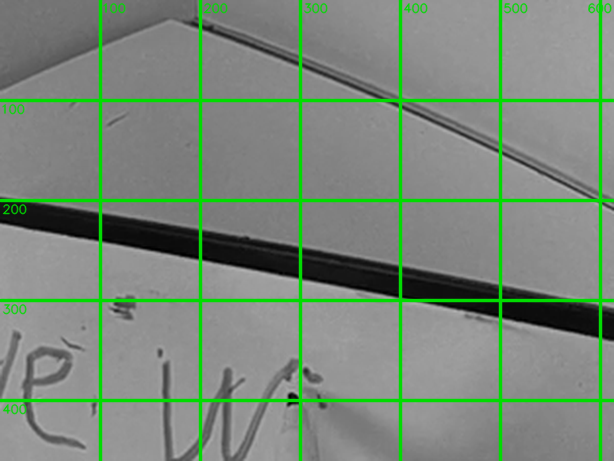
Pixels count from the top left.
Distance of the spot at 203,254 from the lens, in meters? around 0.141 meters
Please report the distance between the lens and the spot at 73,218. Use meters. around 0.148 meters
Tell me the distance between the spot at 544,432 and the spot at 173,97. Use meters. around 0.550 meters
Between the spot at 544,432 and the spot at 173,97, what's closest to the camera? the spot at 544,432
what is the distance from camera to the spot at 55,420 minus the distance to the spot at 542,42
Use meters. around -0.382 meters
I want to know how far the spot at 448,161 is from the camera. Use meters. around 0.545 meters
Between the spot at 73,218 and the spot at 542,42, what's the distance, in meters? around 0.489 meters
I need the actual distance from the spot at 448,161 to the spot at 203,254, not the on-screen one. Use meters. around 0.431 meters
